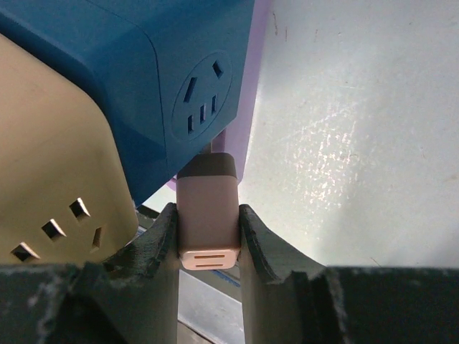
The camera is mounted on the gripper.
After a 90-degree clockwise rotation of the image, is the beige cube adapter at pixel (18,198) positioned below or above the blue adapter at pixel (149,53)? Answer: above
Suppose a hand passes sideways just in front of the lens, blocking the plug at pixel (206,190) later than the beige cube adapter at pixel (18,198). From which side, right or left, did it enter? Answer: left
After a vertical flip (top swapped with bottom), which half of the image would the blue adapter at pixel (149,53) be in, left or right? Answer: left
